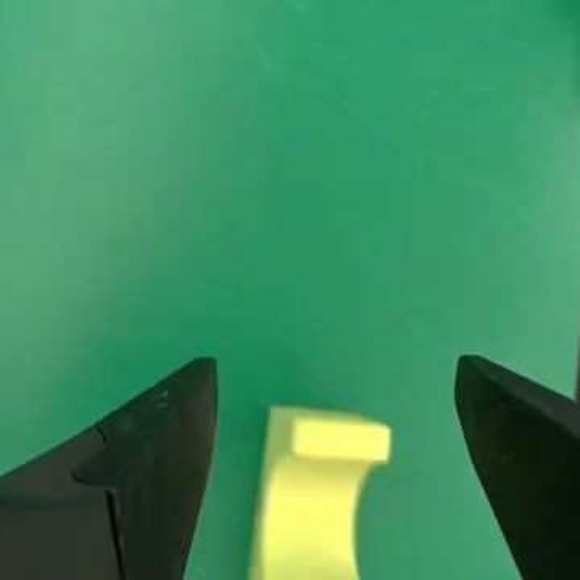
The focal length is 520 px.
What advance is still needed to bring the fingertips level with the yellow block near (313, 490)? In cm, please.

2.7 centimeters.

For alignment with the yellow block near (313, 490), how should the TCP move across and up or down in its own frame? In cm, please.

Left 0.3 centimeters / down 5.0 centimeters.

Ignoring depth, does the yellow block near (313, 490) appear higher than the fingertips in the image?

No.

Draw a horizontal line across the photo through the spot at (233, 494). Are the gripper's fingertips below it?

No.

